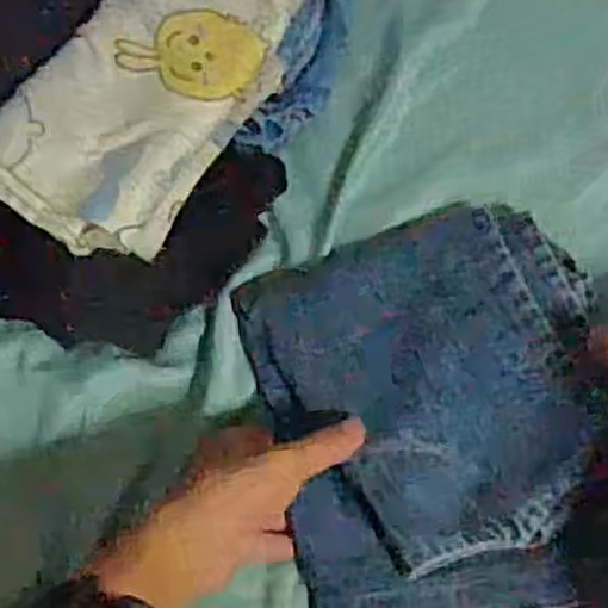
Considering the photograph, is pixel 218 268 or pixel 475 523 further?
pixel 218 268

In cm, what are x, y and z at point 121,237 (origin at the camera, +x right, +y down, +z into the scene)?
(-10.1, -3.6, 50.6)

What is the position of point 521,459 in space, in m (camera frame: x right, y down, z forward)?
(0.125, 0.090, 0.532)

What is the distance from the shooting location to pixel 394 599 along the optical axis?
0.514 meters

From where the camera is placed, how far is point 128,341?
595 mm

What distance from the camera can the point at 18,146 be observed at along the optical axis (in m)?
0.516

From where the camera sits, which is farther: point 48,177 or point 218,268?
point 218,268

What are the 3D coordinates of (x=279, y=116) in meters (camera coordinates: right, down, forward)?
(-0.017, -0.126, 0.632)

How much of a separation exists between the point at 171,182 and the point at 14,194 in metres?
0.088

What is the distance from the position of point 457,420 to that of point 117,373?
0.217 meters

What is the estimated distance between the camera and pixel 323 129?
64.0cm

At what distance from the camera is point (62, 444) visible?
1.868 feet

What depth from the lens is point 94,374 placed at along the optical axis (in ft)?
1.932

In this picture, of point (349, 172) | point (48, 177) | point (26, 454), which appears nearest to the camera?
point (48, 177)

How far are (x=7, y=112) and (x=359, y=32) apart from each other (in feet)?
0.871

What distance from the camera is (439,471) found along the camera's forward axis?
0.533 metres

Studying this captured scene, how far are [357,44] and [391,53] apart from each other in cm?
2.6

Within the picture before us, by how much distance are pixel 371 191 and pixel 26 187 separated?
233 millimetres

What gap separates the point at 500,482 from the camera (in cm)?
52.9

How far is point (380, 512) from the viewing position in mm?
520

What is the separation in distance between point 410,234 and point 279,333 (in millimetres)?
110

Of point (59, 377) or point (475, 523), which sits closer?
point (475, 523)

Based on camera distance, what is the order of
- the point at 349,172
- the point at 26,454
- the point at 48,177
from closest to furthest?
the point at 48,177
the point at 26,454
the point at 349,172
